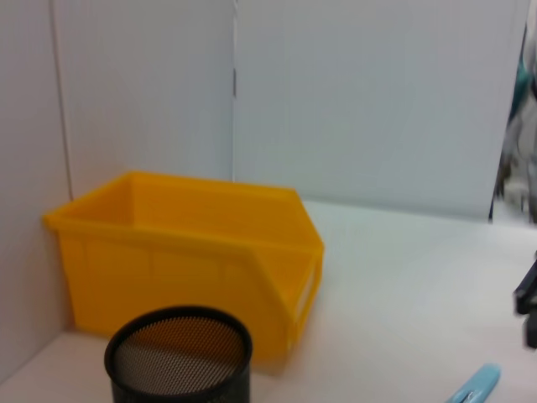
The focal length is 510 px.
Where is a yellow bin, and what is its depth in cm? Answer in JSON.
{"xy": [149, 243], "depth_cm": 40.8}
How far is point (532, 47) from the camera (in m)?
1.875
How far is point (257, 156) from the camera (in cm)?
83.7
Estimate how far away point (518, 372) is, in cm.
43.2
